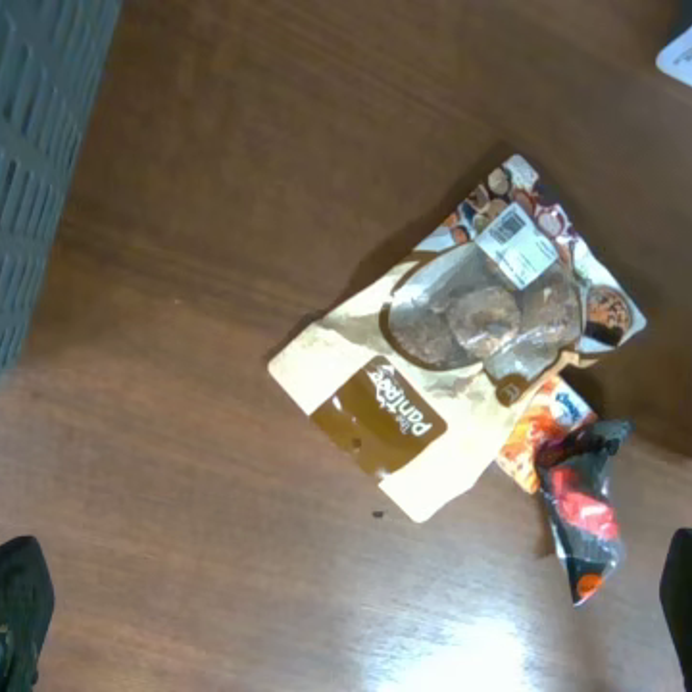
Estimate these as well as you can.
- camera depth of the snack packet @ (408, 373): 41.9 cm.
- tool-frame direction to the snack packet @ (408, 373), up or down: Down.
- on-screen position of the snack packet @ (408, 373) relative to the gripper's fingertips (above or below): Above.
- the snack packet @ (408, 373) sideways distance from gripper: Right: 3.0 cm.
